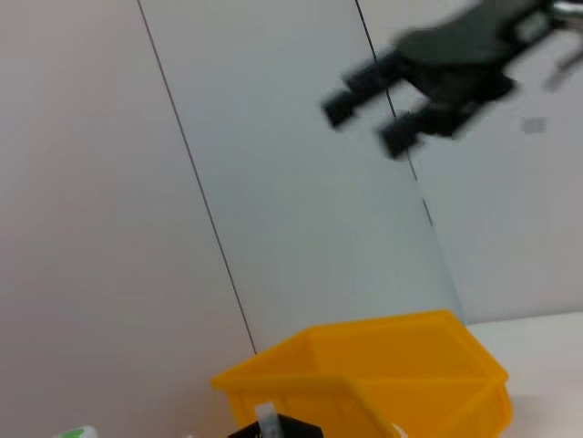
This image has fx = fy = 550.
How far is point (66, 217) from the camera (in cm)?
53.4
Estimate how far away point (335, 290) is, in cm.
73.8
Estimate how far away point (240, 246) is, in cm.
65.6
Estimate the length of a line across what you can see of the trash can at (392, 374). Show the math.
Real size ≈ 25.7 cm
Edges: (219, 374), (506, 374)
Size in the image = 506 − 219 = 287 px
